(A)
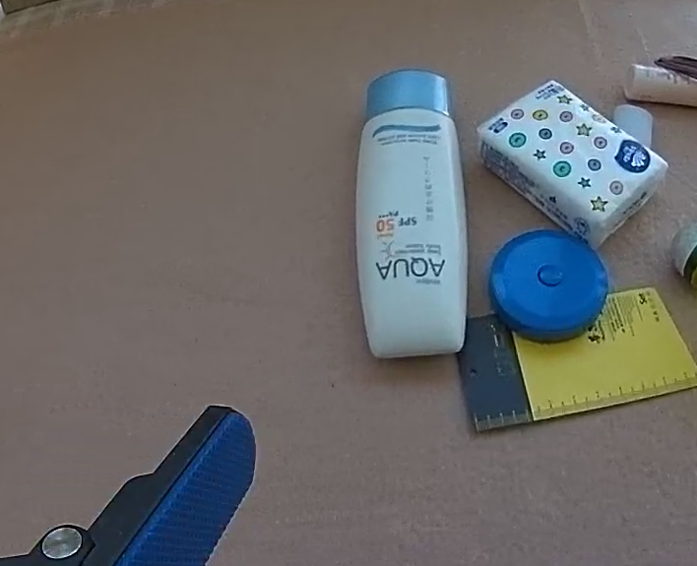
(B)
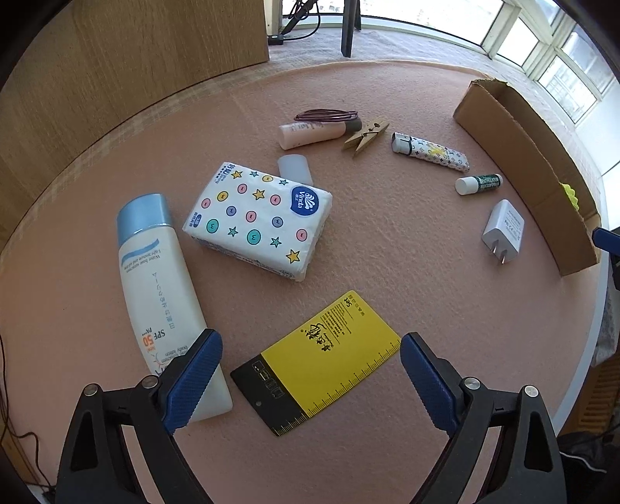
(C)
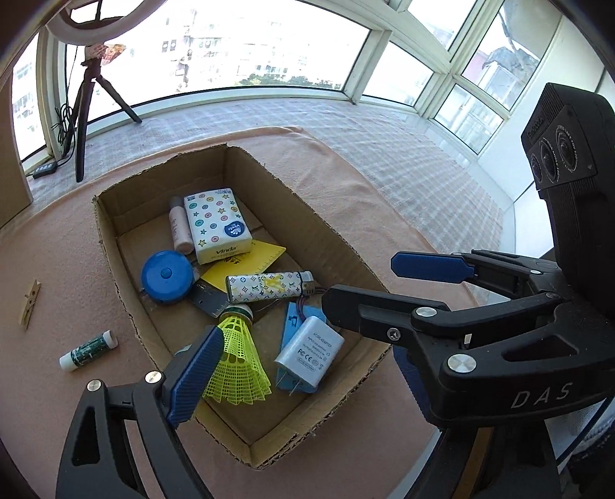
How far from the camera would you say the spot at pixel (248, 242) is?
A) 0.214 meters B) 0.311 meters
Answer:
A
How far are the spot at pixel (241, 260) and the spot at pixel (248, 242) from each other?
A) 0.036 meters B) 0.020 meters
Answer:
B
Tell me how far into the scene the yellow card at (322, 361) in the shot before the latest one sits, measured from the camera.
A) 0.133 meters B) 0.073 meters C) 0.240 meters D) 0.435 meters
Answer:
A
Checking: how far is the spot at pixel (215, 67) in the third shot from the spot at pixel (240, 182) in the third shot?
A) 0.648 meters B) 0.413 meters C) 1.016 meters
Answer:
B
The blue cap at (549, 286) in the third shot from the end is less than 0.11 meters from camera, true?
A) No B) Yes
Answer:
A
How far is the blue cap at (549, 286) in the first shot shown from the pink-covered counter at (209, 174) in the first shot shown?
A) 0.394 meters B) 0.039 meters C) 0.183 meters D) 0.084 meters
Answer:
C
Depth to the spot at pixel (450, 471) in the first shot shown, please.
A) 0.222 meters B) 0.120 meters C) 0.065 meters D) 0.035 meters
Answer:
A
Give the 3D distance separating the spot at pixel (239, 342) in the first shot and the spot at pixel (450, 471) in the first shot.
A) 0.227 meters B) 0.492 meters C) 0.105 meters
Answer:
C
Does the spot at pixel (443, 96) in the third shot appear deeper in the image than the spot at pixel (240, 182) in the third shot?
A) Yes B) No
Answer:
A
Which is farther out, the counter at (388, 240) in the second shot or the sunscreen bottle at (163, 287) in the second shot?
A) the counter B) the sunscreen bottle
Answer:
A
